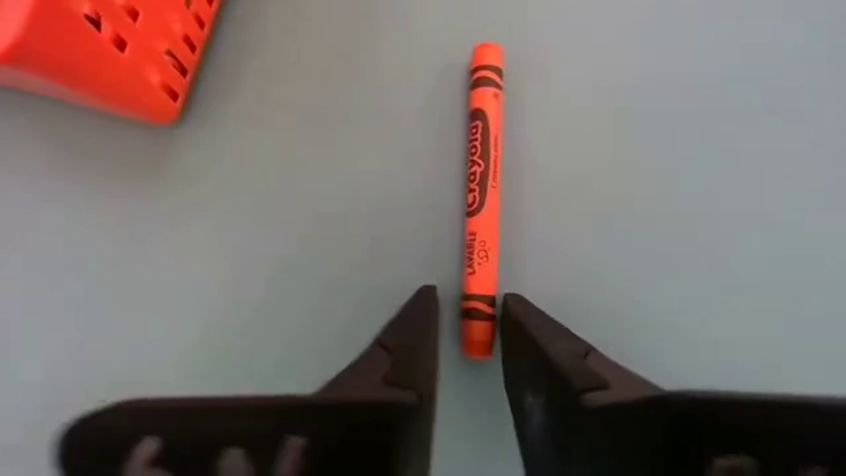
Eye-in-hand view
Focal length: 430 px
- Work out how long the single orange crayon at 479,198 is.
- 3 inches
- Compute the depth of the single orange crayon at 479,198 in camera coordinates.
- 4 inches
